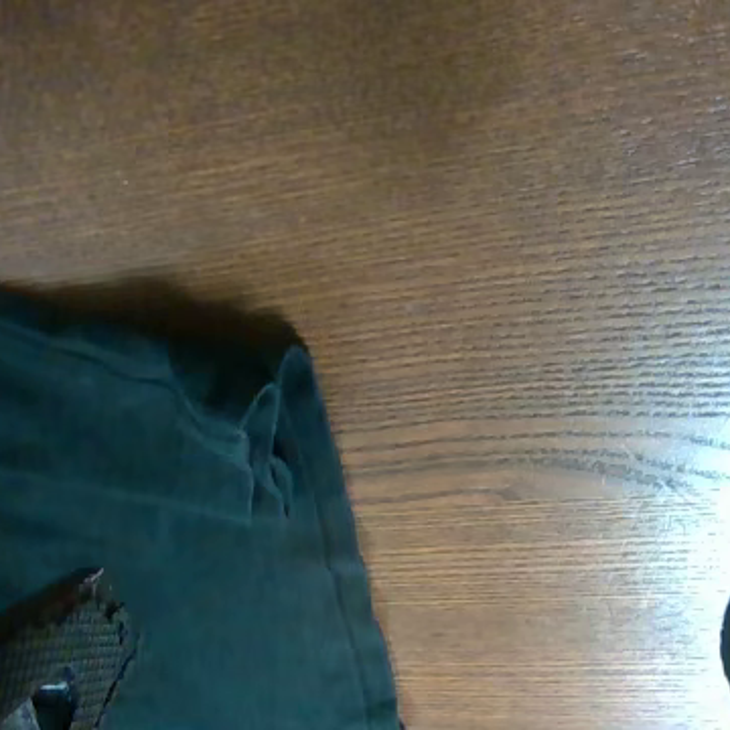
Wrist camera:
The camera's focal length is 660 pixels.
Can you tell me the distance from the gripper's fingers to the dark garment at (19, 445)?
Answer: 7 in
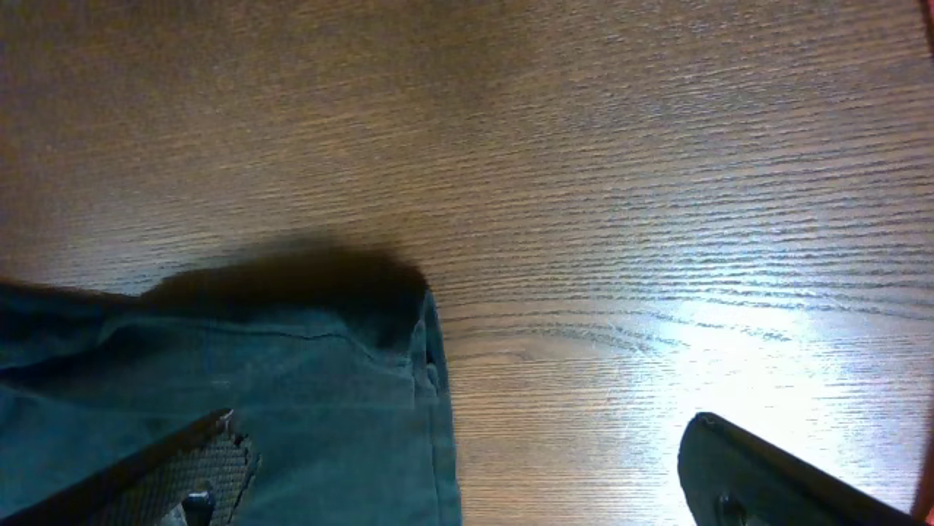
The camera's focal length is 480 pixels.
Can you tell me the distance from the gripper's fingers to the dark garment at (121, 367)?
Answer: 8 in
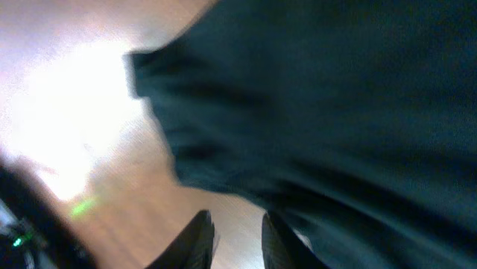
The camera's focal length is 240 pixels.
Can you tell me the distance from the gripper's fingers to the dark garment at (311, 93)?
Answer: 4 in
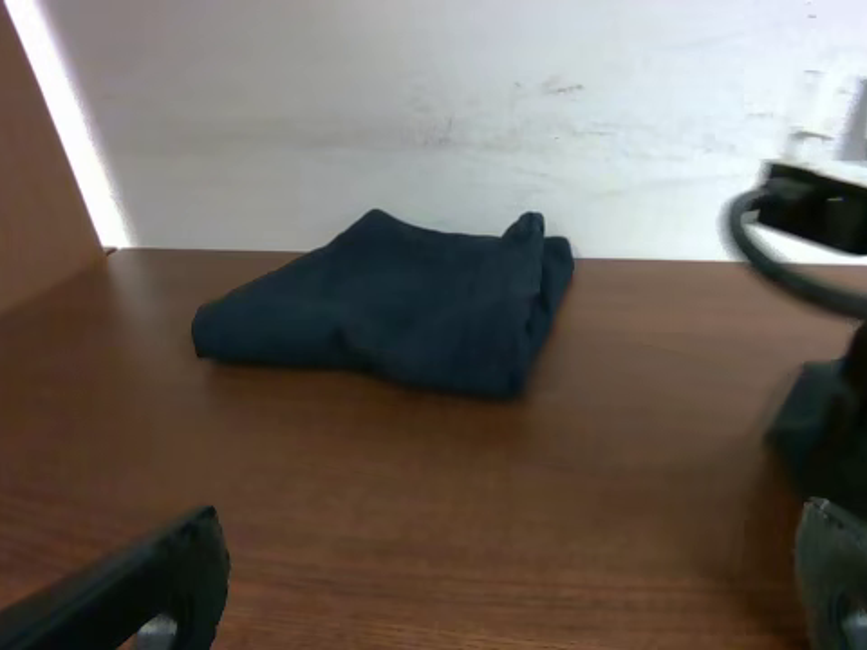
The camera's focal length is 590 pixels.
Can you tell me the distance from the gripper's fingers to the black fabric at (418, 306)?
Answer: 15 in
